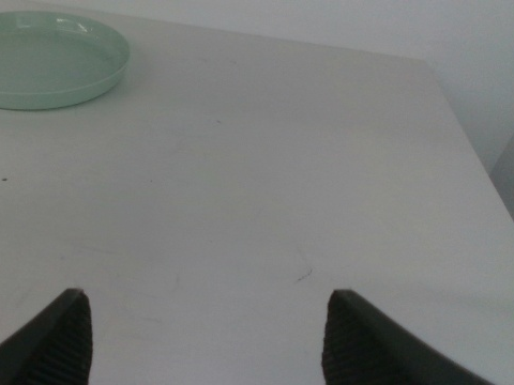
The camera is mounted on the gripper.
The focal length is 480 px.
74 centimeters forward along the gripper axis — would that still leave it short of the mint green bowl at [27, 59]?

no

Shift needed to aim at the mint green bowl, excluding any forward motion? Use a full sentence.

The lateral and vertical move bringing the gripper in line with the mint green bowl is 16.5 centimeters to the left and 2.7 centimeters up.

